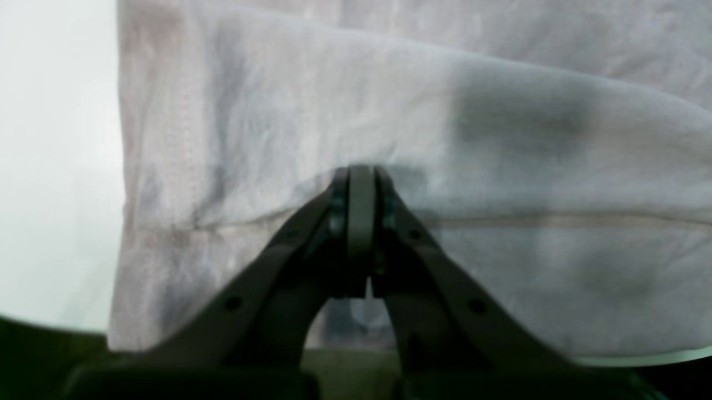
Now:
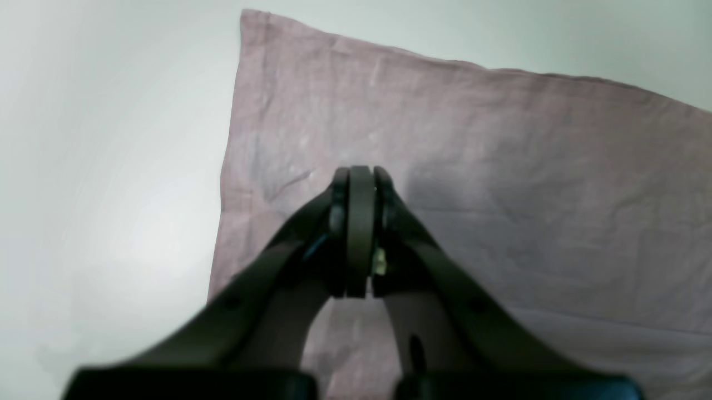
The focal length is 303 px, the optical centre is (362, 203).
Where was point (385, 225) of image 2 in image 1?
on the gripper
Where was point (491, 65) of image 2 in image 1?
out of view
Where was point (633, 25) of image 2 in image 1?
out of view
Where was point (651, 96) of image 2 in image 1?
out of view
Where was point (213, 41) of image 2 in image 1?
out of view
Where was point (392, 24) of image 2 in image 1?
out of view
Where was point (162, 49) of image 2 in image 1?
out of view
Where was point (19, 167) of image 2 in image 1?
out of view
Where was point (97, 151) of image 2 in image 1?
out of view
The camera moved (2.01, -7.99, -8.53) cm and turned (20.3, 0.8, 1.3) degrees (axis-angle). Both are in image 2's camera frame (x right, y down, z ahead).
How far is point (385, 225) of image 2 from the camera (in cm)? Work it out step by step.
In image 1: it moves with the camera, so can't triangulate
Estimated depth ≈ 9.5 cm
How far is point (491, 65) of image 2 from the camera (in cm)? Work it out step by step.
In image 1: out of view, so can't triangulate
Estimated depth ≈ 21.1 cm
